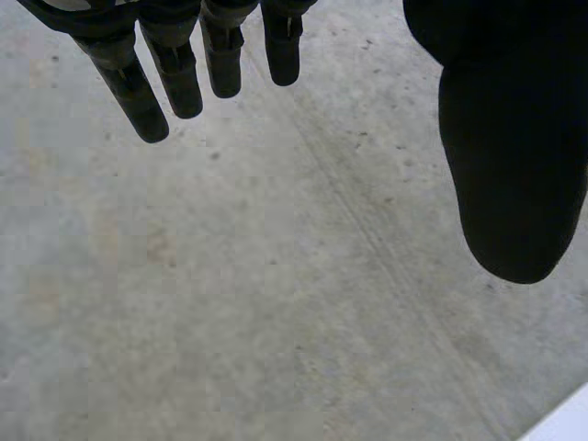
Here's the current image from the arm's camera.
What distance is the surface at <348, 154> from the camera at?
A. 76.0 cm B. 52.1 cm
B

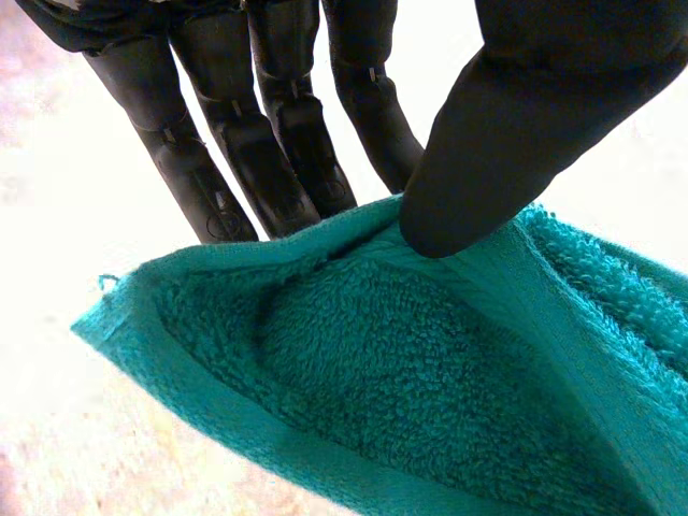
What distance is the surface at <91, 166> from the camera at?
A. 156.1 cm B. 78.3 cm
B

